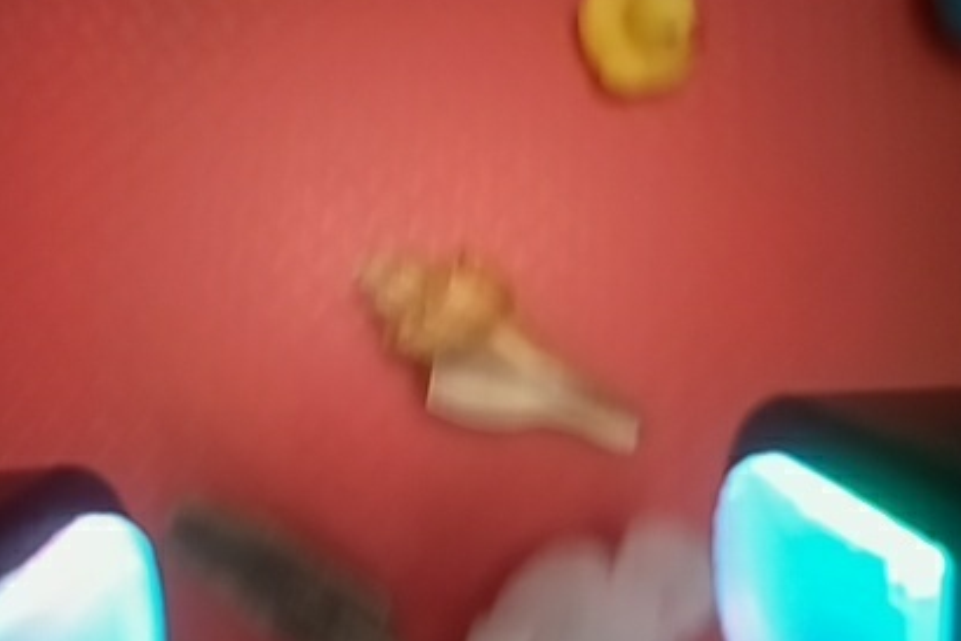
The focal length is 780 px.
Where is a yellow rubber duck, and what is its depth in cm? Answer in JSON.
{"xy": [637, 12], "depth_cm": 20.1}
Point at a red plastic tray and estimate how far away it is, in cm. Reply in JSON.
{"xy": [116, 43], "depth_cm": 21.2}
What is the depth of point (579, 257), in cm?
21.1
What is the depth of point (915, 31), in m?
0.229
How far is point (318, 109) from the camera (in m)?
0.213
